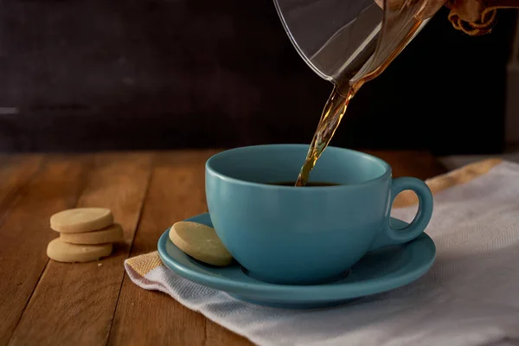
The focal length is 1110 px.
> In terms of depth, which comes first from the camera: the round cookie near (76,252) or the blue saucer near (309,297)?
blue saucer
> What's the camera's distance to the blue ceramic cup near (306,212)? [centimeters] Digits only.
59.0
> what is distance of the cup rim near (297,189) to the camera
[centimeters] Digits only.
58.7
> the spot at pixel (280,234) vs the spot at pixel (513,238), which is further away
spot at pixel (513,238)
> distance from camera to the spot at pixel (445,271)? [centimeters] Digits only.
65.6
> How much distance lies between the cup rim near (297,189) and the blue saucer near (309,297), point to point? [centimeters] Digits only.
5.8
